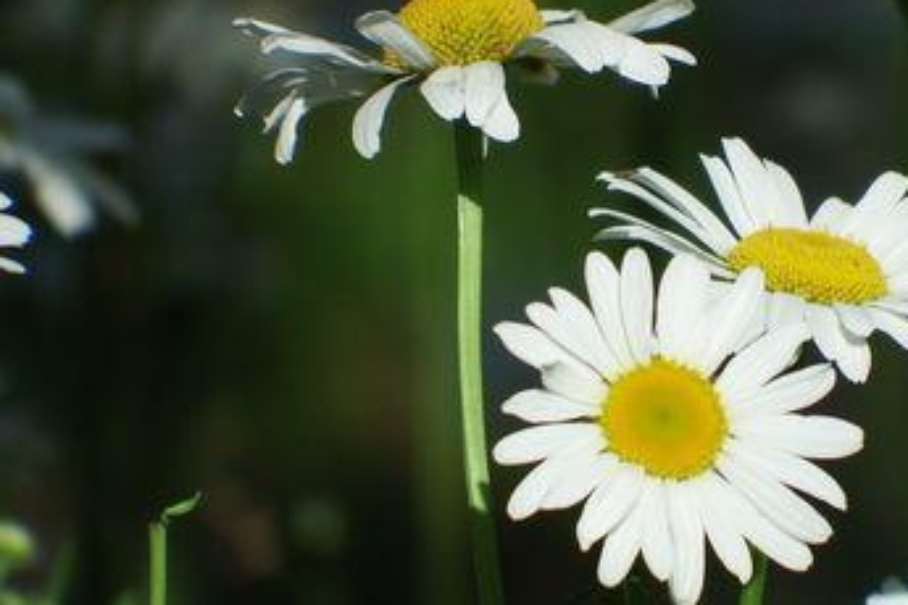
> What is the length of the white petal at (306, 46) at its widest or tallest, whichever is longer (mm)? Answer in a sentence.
The longest side of the white petal at (306, 46) is approximately 17 millimetres.
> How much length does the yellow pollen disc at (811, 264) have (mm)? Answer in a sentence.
A ruler laid along the yellow pollen disc at (811, 264) would read about 16 millimetres.
